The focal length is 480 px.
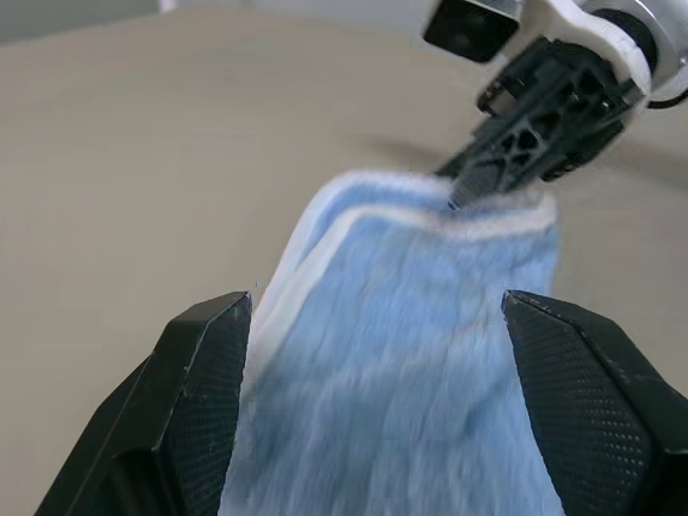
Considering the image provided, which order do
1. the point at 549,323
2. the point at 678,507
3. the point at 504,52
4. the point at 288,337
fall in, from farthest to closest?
1. the point at 504,52
2. the point at 288,337
3. the point at 549,323
4. the point at 678,507

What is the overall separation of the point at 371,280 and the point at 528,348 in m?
0.103

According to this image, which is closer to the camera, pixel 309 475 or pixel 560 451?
pixel 560 451

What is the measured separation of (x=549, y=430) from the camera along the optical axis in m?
0.083

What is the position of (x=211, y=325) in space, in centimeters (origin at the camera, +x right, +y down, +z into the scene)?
(-2.2, 1.1, 7.8)

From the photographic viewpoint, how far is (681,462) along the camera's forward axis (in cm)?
5.7

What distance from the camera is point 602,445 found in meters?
0.068

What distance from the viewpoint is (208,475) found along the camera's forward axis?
0.071 meters

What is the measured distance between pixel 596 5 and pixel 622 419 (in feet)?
0.812

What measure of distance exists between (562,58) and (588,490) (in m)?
0.200

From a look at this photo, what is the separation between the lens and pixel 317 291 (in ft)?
0.604

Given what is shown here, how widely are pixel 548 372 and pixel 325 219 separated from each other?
0.140m

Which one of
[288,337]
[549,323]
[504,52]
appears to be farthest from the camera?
[504,52]

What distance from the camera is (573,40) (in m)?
0.223

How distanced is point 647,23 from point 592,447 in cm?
24.3

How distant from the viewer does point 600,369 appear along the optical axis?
69 mm

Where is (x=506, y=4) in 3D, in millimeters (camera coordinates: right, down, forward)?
(77, -121, 229)

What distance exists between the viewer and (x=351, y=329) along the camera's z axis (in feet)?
0.562

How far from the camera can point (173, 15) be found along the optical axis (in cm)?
74.8

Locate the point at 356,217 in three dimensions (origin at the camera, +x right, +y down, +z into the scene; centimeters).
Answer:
(0.5, -1.8, 21.4)

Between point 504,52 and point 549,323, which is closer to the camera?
point 549,323

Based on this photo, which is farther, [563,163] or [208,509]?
[563,163]

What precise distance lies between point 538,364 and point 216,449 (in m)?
0.059
